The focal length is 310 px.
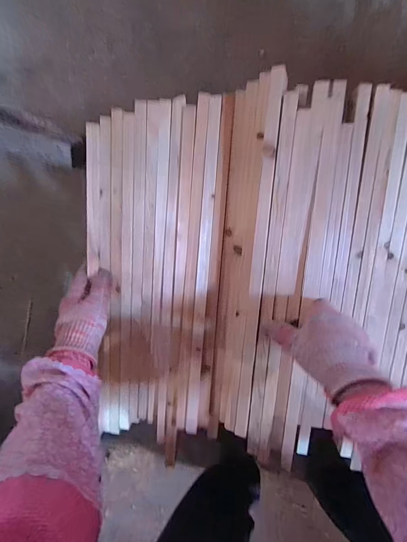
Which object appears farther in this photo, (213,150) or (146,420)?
(146,420)

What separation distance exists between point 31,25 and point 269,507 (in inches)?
50.25

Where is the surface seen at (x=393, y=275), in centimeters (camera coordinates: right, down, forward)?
(26.9, 0.7, 44.0)

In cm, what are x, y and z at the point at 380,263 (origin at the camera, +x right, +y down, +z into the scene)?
(25.0, -1.0, 43.7)

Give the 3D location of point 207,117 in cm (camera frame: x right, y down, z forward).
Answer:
(0.6, -21.1, 42.4)

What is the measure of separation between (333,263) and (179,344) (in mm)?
257

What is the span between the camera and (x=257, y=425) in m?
0.455

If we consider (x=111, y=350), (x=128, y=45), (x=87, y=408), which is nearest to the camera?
(x=87, y=408)

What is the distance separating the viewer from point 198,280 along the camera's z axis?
45.6cm

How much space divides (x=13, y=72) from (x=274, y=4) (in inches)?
19.70

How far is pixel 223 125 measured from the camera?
1.390 feet

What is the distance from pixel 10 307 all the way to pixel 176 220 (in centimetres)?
52.9

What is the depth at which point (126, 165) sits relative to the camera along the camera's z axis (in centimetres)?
44.4

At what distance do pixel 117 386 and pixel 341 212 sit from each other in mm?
438

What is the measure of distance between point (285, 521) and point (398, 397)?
79.4 cm

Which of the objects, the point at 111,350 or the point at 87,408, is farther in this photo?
the point at 111,350

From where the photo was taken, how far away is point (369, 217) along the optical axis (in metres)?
0.428

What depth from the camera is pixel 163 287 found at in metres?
0.469

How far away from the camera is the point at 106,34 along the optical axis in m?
0.589

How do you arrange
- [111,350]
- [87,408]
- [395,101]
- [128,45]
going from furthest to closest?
[128,45]
[111,350]
[395,101]
[87,408]

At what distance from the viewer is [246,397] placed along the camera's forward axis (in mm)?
453

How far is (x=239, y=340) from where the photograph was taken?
44.4 centimetres
